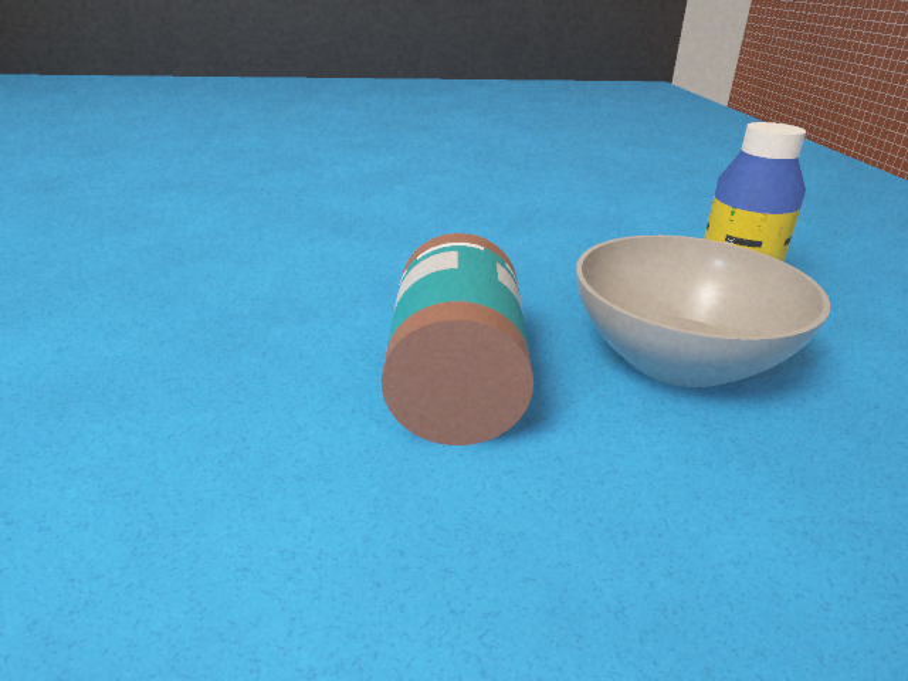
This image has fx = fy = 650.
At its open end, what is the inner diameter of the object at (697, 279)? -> 110 mm
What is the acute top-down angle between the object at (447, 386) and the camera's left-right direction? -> 89 deg
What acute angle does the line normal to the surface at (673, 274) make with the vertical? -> 58 deg
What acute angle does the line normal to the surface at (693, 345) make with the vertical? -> 77 deg
